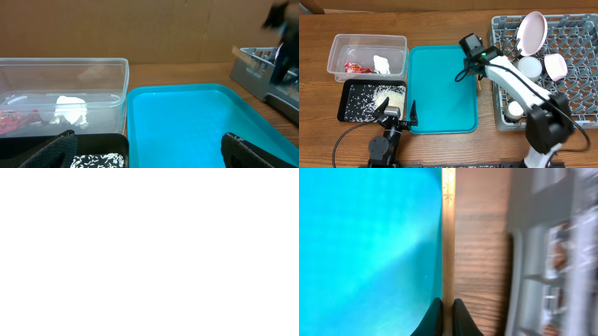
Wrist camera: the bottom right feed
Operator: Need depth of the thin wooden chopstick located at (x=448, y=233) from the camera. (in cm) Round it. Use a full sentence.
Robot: From the lens, the thin wooden chopstick located at (x=448, y=233) is about 9 cm away.
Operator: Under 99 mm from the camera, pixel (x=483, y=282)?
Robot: No
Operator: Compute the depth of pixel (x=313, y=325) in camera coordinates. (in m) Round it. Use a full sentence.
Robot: The distance between the lens and pixel (x=313, y=325) is 0.18 m.
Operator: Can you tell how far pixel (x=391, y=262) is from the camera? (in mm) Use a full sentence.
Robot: In this image, the depth of pixel (x=391, y=262) is roughly 192 mm.
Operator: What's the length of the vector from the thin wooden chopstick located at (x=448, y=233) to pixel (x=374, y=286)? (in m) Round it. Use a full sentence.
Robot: The 3D distance between the thin wooden chopstick located at (x=448, y=233) and pixel (x=374, y=286) comes to 0.15 m.
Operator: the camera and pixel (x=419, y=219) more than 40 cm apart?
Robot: No
